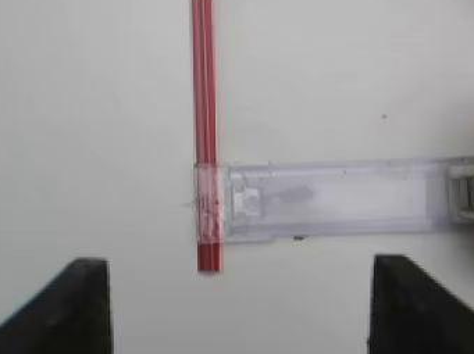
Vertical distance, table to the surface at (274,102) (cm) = 0.0
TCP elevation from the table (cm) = 20.8
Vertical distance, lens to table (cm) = 33.1
